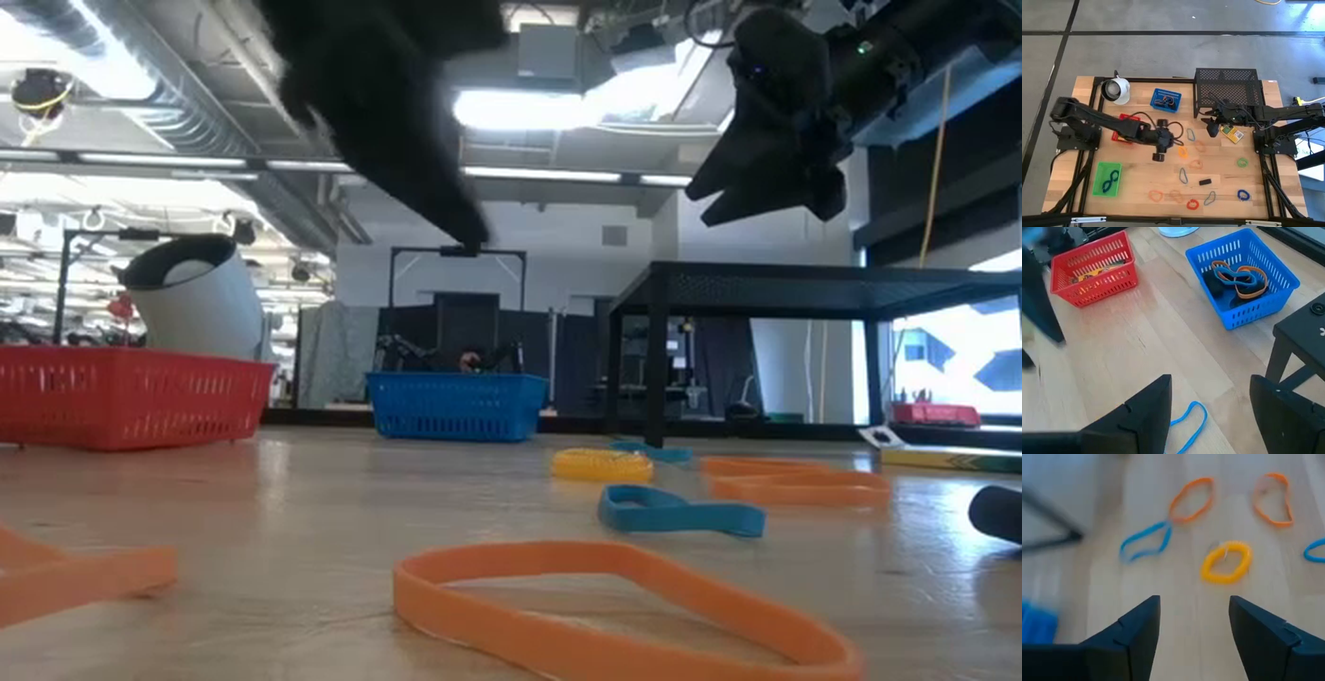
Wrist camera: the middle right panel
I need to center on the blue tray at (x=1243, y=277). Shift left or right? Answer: Pretty sure it's right.
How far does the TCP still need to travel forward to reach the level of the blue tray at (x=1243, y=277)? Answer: 0.271 m.
